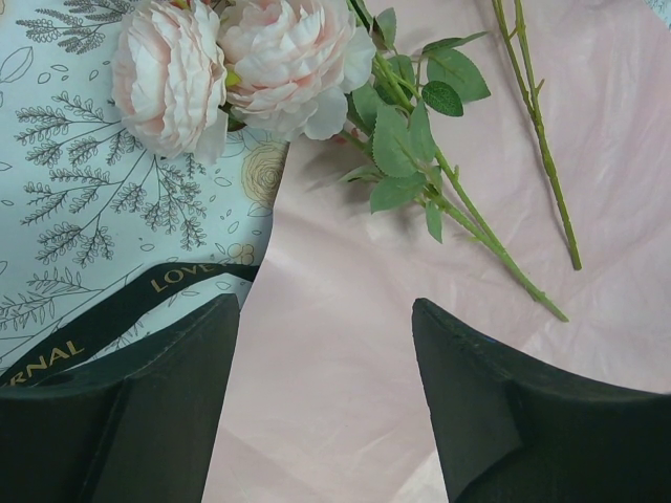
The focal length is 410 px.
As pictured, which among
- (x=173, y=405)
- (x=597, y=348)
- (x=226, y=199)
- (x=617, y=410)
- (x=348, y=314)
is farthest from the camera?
(x=597, y=348)

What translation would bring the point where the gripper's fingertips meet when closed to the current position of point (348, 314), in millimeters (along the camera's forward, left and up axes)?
(145, -17, -25)

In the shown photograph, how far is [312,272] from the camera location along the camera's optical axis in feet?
0.88

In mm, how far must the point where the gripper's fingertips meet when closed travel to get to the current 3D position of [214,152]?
100

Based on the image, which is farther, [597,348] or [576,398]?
[597,348]

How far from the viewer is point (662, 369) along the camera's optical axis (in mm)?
471

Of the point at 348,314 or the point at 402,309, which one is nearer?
the point at 348,314

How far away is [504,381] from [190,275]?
0.19 metres

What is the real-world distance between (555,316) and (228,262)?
337 millimetres

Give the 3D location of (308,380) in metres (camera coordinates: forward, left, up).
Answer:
(0.291, 0.013, -0.089)

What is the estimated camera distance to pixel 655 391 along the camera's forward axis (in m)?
0.47

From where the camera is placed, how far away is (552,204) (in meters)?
0.38

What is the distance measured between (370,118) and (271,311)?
132 mm

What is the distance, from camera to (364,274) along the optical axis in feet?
0.96

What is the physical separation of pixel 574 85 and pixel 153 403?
1.388 ft

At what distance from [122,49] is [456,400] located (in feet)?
0.65

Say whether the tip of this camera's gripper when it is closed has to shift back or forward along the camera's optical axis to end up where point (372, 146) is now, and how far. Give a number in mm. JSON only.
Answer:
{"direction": "forward", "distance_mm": 75}

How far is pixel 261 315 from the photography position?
0.26 m

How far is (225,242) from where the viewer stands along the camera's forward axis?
0.25 metres

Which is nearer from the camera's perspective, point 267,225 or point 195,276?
point 195,276

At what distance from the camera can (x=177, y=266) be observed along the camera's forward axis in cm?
23.0

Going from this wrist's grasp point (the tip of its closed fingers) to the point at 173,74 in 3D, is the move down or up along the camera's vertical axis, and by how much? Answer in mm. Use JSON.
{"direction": "up", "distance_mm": 93}

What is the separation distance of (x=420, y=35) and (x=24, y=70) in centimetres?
23.7

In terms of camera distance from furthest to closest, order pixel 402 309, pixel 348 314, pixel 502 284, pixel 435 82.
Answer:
pixel 502 284 → pixel 402 309 → pixel 348 314 → pixel 435 82

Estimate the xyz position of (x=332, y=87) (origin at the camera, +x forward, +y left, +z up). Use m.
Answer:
(0.191, -0.003, 0.078)

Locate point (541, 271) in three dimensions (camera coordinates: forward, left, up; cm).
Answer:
(39.1, -20.5, -1.6)

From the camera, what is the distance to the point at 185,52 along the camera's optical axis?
16.9 cm
